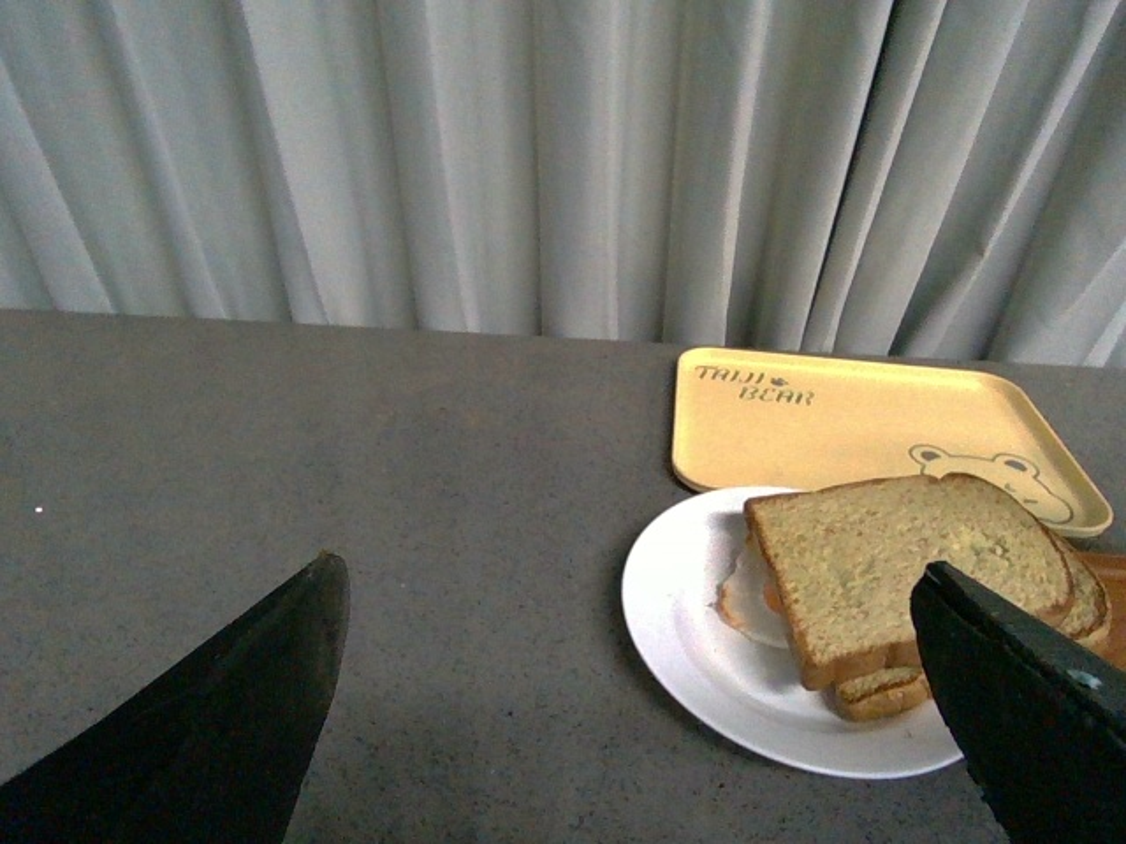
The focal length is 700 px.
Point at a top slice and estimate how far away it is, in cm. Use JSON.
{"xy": [847, 549], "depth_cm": 37.0}
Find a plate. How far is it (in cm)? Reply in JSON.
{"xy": [732, 681], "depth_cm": 36.5}
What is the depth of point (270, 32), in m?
0.57
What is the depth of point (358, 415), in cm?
60.3
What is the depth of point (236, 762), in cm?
7.3
